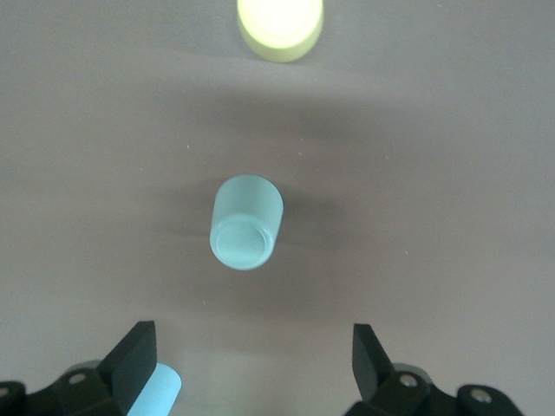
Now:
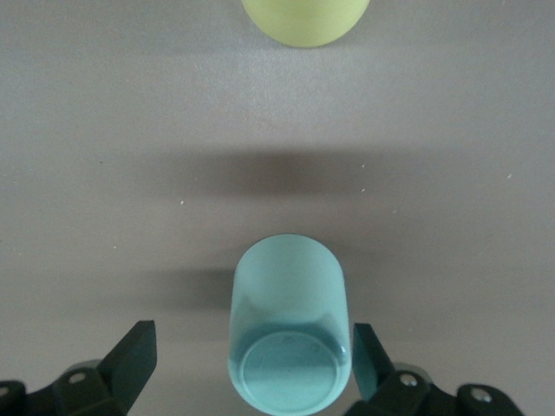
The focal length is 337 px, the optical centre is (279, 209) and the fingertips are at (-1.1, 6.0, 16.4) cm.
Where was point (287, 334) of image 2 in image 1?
[243, 225]
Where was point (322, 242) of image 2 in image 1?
[275, 185]
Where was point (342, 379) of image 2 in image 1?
[267, 250]
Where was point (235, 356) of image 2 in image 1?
[214, 233]
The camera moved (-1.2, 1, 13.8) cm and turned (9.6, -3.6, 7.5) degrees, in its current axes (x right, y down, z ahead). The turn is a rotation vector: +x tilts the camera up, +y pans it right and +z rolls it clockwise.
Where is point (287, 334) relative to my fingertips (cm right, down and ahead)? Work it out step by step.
Match in image 1: (243, 225)
Lens distortion: small
With the camera's turn undone = (243, 225) rotated by (-9.6, 3.6, -7.5) degrees = (270, 286)
Disparity in y = 286 − 334 = -48 px
Pixels from centre = 286 − 209 = 77 px
Depth = (focal length × move down − pixels from centre × move ahead) / disparity = (337 × 1 − 77 × 13.8) / (-48) = (337 − 1062.6) / (-48) = -725.6 / (-48) = 15.1 cm
Right of the camera = (x − centre x) × depth / focal length = (287 − 279) × 15.1 / 337 = 0.4 cm
Down from the camera = (y − centre y) × depth / focal length = (334 − 209) × 15.1 / 337 = 5.6 cm
From the fingertips = (right, down, depth) − fingertips = (0.4, 5.6, 15.1) − (-1.1, 6.0, 16.4) = (1.5, -0.4, -1.3) cm
Between the fingers? yes
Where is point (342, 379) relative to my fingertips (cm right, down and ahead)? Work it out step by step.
Match in image 1: (267, 250)
Lens distortion: small
With the camera's turn undone = (267, 250) rotated by (-9.6, 3.6, -7.5) degrees = (298, 309)
Disparity in y = 309 − 379 = -70 px
Pixels from centre = 309 − 209 = 100 px
Depth = (focal length × move down − pixels from centre × move ahead) / disparity = (337 × 1 − 100 × 13.8) / (-70) = (337 − 1380) / (-70) = -1043 / (-70) = 14.9 cm
Right of the camera = (x − centre x) × depth / focal length = (342 − 279) × 14.9 / 337 = 2.8 cm
Down from the camera = (y − centre y) × depth / focal length = (379 − 209) × 14.9 / 337 = 7.5 cm
From the fingertips = (right, down, depth) − fingertips = (2.8, 7.5, 14.9) − (-1.1, 6.0, 16.4) = (3.9, 1.5, -1.5) cm
Between the fingers? maybe
